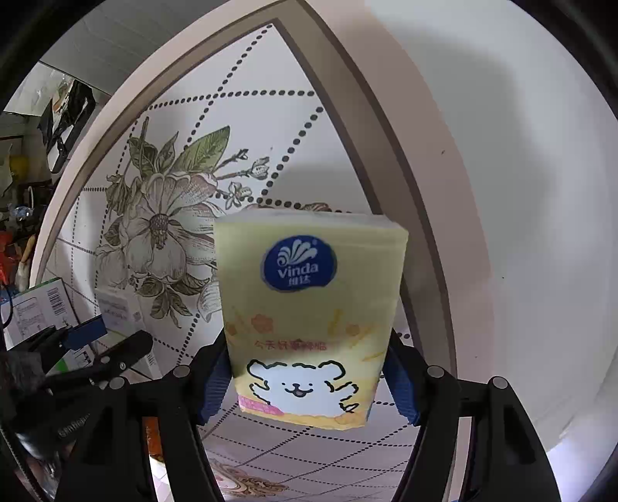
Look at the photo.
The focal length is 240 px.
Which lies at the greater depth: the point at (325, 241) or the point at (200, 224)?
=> the point at (200, 224)
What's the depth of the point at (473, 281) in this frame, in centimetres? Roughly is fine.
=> 9 centimeters
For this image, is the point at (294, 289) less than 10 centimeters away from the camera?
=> yes
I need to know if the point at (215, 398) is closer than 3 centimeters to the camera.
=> no
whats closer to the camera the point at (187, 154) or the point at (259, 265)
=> the point at (259, 265)
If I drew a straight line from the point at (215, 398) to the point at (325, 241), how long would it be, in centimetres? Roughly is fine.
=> 6 centimeters
